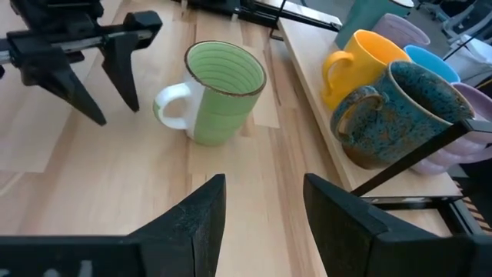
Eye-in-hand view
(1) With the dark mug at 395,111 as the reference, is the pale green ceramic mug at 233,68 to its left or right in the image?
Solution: left
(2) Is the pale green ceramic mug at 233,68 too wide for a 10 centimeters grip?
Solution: No.
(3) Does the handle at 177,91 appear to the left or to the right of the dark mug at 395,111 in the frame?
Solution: left
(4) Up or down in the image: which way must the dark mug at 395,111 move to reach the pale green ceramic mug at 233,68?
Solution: up
